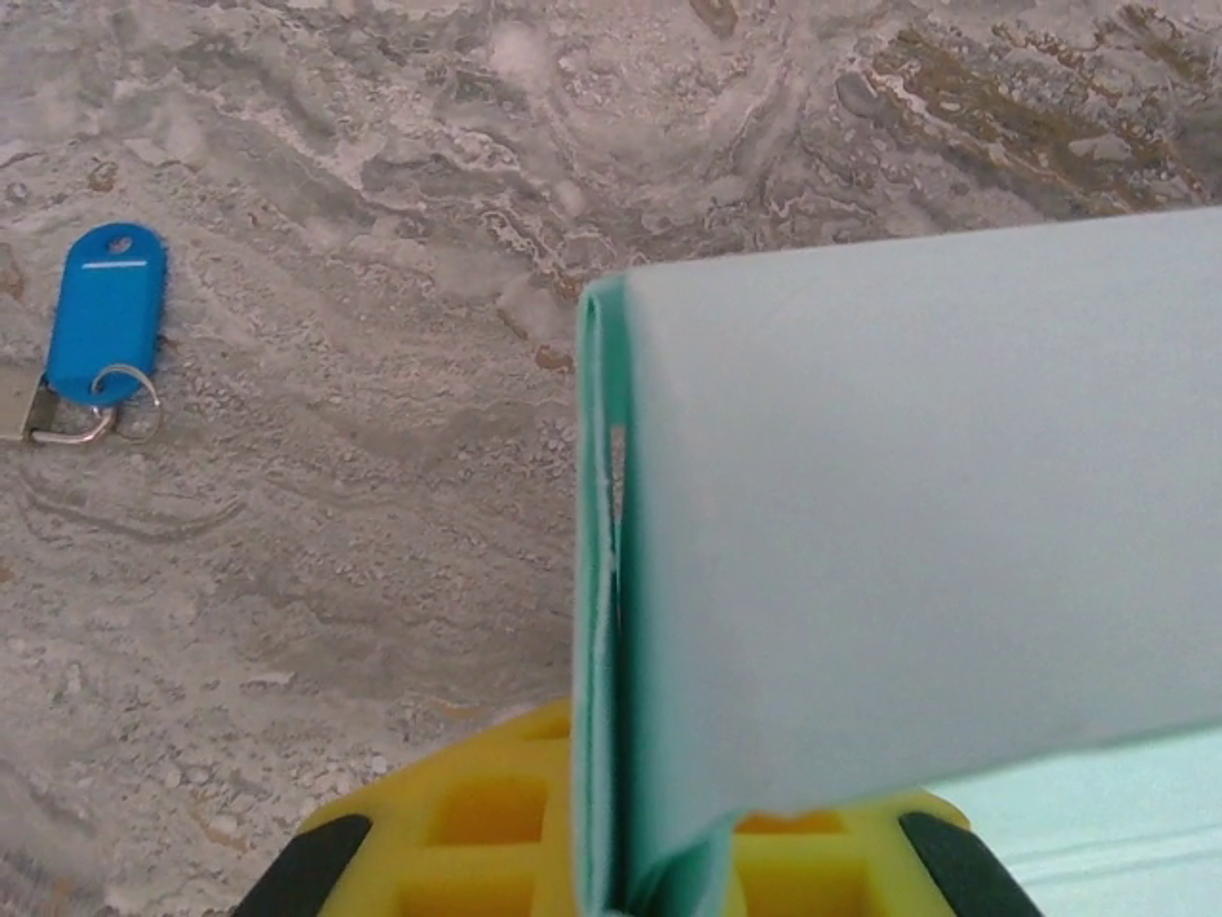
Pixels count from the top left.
Depth reading at the blue tag?
A) 81 mm
B) 175 mm
Answer:
B) 175 mm
Ignore everything else; how wide is the blue tag?
A) 23 mm
B) 37 mm
Answer:
A) 23 mm
